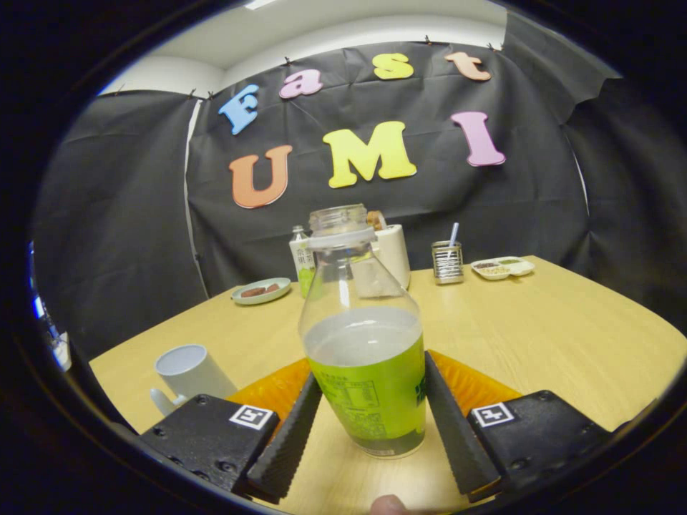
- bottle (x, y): (363, 336)
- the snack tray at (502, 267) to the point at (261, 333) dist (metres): 0.609
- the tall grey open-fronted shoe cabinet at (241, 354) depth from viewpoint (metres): No tall grey open-fronted shoe cabinet visible
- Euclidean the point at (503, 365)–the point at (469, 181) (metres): 0.703
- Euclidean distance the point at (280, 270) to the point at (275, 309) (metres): 0.332
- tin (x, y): (446, 262)
